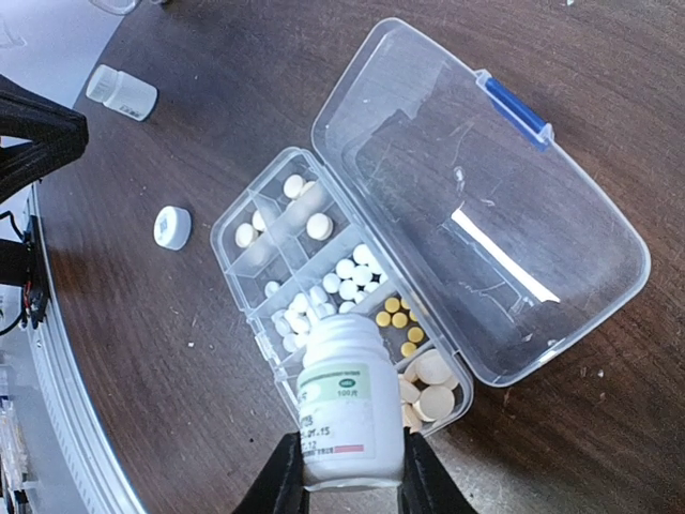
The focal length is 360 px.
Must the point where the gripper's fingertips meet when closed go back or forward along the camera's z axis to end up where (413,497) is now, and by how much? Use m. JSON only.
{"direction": "back", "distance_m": 0.024}

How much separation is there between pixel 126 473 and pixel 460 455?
10.18 inches

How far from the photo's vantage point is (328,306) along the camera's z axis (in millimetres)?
150

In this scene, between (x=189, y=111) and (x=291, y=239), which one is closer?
(x=291, y=239)

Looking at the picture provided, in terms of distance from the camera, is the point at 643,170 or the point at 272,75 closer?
the point at 643,170

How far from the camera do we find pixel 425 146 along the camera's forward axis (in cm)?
14.4

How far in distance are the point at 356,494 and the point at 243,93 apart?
22.7 cm

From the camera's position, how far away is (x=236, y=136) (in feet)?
0.660

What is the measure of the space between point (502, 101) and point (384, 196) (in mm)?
65

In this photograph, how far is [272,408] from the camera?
15.9 centimetres

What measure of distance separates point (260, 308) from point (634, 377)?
14.7 cm

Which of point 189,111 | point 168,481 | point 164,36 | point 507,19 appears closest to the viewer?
point 507,19

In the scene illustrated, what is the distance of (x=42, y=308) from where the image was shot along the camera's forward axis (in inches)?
13.36

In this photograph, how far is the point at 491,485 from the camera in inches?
4.27

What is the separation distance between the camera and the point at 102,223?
27.7 cm

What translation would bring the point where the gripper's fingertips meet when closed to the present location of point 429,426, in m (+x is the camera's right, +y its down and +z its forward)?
(0.028, 0.008, 0.027)

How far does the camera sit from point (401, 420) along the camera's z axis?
0.085 m

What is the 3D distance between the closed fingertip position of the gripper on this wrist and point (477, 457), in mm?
55

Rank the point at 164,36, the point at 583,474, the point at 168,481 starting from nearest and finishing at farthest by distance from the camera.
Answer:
the point at 583,474, the point at 168,481, the point at 164,36

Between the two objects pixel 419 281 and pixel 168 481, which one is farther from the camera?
pixel 168 481

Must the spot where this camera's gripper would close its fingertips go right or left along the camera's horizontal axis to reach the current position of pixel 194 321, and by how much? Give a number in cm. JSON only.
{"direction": "left", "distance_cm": 8.9}

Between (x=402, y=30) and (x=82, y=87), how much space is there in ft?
1.830

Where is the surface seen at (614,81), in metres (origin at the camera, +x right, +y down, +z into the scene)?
(0.108, -0.070, 0.107)

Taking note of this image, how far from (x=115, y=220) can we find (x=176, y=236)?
0.380 feet

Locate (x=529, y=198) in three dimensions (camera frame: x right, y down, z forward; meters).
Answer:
(0.066, -0.020, 0.121)

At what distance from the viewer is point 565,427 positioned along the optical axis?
101mm

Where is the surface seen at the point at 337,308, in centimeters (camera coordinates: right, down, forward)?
(-0.4, 2.3, 15.0)
